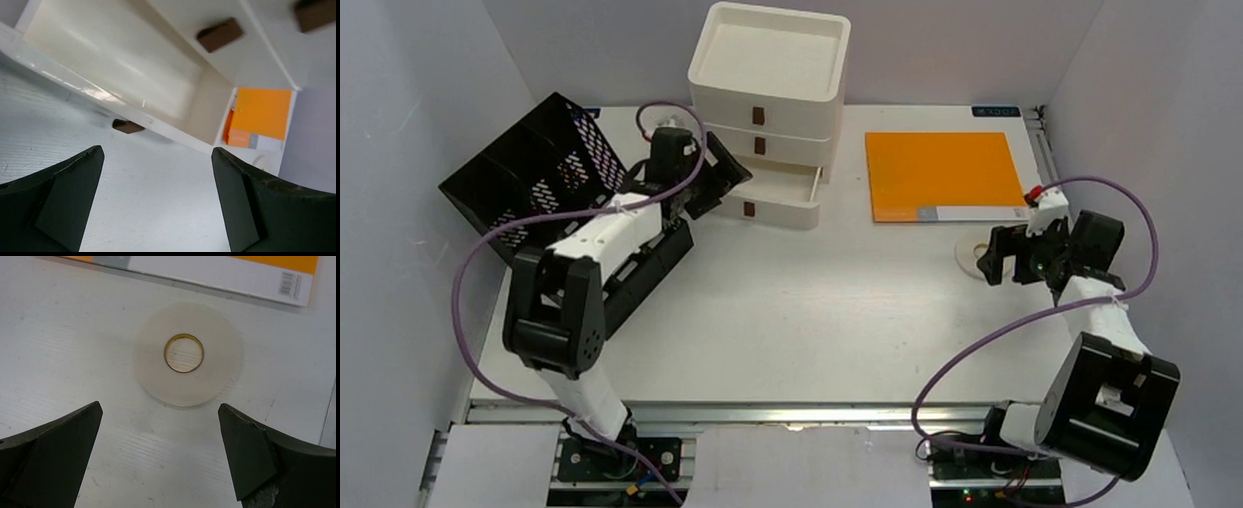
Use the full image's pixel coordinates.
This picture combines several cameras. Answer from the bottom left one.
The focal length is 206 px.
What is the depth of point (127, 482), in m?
0.225
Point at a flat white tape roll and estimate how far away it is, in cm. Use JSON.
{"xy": [186, 353], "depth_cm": 22.2}
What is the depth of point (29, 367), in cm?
24.1
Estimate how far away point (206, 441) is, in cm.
21.8
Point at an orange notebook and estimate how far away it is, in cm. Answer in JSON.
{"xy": [210, 271], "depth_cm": 21.2}
